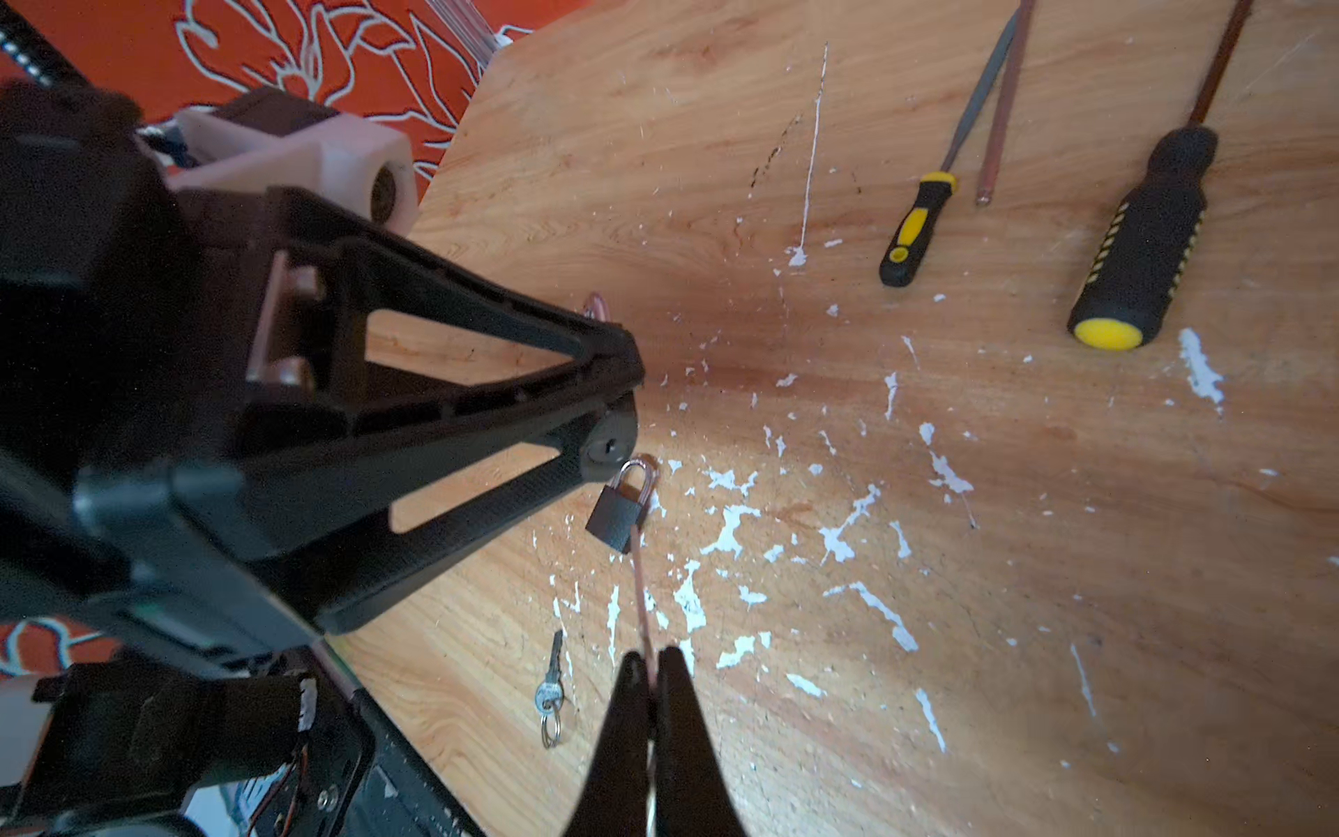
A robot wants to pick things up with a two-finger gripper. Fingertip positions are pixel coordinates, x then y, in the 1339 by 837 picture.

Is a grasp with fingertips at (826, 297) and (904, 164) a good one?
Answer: No

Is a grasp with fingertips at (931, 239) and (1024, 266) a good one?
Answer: No

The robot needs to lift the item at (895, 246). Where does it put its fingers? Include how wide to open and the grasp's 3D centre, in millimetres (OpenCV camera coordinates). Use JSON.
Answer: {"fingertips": [[882, 233], [958, 241]], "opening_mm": 37, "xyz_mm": [139, -82, 246]}

